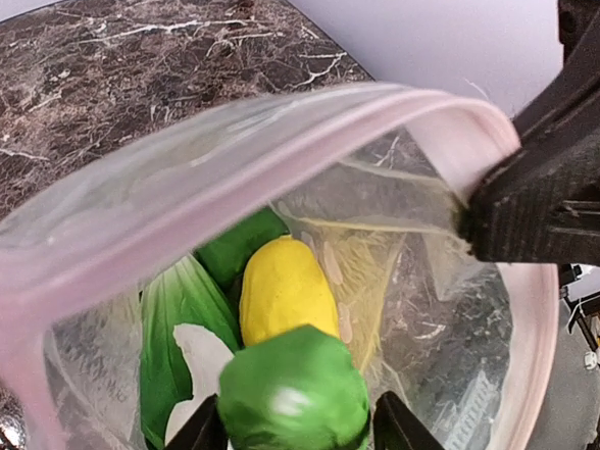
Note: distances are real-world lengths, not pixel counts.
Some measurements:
### What is the distance between pixel (99, 1) and pixel (322, 23), measured point to point? Roughly is fine.
41 cm

### Determine the distance from pixel (196, 336) to pixel (12, 183). Roughly is fine.
26 cm

### How far from the camera would you say pixel (538, 313) is? Roughly is fine.
7 cm

### How far does the camera sit from pixel (12, 183)? Roughly is fine.
25 cm

### At what distance from the camera does pixel (99, 1) appear? Roughly is fine.
40 cm

